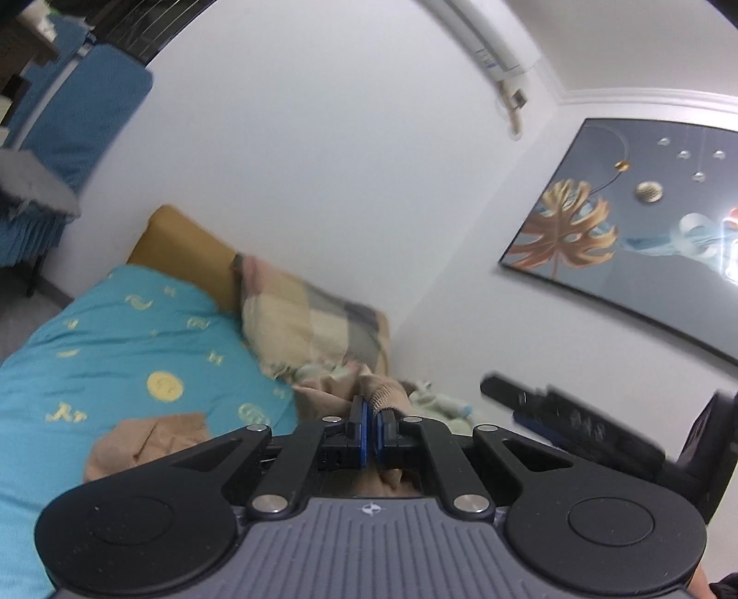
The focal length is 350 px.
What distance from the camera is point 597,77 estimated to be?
1.179 m

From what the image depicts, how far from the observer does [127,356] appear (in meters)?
0.470

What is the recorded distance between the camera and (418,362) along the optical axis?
4.580 feet

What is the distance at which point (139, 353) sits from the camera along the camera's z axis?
0.508 meters

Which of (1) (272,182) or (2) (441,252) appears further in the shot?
(2) (441,252)

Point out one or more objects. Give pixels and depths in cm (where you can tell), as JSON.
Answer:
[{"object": "turquoise bedsheet", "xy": [116, 350], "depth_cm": 45.6}, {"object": "tan garment", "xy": [390, 396]}]

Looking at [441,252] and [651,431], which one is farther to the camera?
[441,252]

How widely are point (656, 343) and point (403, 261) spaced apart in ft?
3.444

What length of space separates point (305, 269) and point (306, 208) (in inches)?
9.30

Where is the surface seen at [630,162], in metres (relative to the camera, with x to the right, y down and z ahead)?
(1.048, -0.643, 0.986)

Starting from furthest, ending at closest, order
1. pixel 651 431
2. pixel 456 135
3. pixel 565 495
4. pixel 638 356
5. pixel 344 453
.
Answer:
pixel 456 135 → pixel 638 356 → pixel 651 431 → pixel 344 453 → pixel 565 495

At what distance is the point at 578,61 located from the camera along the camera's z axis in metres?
1.183

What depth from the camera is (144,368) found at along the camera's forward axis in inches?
19.14

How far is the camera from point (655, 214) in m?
0.837

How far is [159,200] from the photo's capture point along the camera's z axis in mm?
963

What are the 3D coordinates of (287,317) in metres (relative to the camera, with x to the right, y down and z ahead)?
(-0.257, -0.010, 1.018)

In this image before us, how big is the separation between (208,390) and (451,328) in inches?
39.17

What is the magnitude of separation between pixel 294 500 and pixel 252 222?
1217 mm
